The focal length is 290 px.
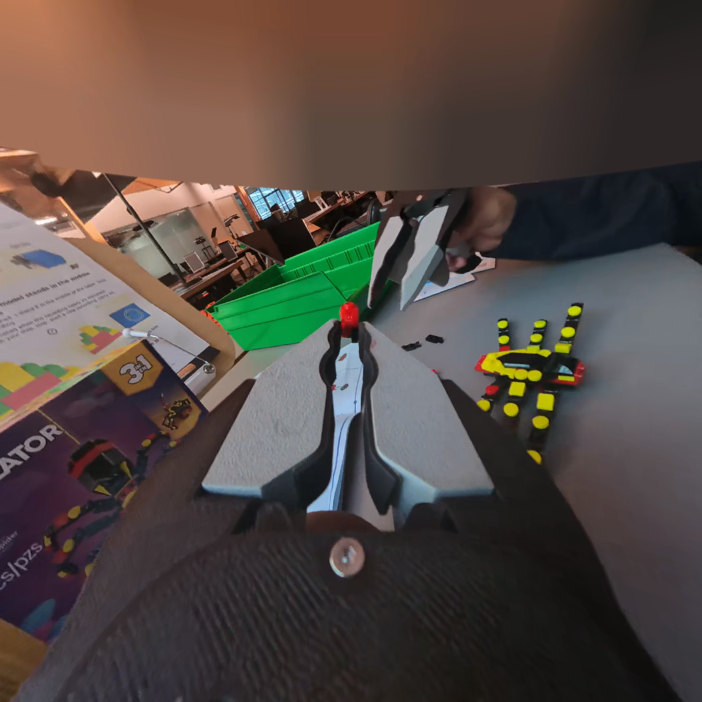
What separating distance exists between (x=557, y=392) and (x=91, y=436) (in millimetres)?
299

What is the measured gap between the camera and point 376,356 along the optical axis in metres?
0.105

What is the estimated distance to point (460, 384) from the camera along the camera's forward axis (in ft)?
0.801

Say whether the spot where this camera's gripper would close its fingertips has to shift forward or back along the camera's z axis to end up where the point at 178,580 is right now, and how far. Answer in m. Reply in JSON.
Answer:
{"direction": "back", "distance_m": 0.105}

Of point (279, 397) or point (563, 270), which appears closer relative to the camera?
point (279, 397)

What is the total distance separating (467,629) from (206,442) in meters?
0.064

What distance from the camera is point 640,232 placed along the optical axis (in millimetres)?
289

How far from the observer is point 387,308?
44.9cm

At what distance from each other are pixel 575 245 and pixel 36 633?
0.506 m

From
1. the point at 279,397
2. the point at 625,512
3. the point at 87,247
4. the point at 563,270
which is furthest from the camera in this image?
the point at 87,247

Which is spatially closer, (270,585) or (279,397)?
(270,585)

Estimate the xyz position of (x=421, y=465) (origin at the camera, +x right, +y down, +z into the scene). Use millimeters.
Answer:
(16, 27, 69)

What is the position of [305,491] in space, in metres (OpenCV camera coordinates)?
(-0.011, 0.034, 0.071)

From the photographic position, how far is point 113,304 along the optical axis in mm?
324

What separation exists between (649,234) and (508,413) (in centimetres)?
26.9

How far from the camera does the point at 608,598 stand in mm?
48

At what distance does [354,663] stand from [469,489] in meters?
0.037

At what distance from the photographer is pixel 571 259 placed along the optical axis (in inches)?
13.08

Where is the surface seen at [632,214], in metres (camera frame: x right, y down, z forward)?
(0.273, -0.132, 0.285)

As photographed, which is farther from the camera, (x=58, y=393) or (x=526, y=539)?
(x=58, y=393)

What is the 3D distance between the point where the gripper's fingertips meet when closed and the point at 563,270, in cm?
29.8

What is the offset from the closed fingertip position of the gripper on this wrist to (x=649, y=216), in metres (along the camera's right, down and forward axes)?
(0.285, -0.114, 0.129)

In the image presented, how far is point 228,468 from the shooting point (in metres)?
0.068

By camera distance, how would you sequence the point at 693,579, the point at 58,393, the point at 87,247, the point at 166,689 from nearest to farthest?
the point at 166,689
the point at 693,579
the point at 58,393
the point at 87,247

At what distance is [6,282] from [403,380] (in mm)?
392

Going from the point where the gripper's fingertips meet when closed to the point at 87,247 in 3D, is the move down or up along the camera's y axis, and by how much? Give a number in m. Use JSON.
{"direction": "up", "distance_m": 0.106}

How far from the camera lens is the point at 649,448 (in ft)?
0.487
